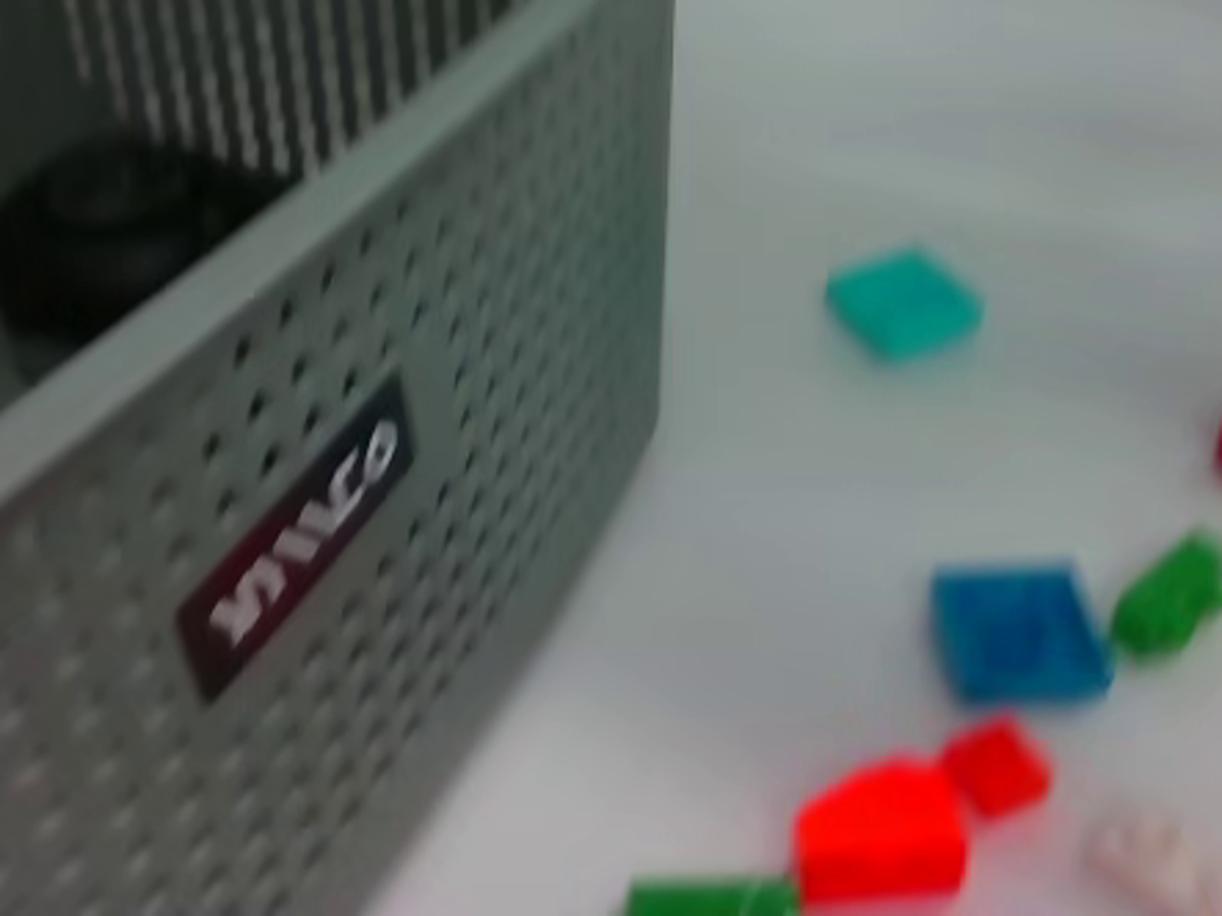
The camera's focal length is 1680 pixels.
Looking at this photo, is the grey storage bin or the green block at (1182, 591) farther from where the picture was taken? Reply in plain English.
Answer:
Given the grey storage bin and the green block at (1182, 591), the farther one from the lens is the green block.
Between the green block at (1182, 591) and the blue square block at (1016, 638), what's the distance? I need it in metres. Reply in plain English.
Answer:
The Euclidean distance from the green block at (1182, 591) to the blue square block at (1016, 638) measures 0.039 m.
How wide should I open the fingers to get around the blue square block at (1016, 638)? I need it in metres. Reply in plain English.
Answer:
Side to side, the width of the blue square block at (1016, 638) is about 0.034 m.
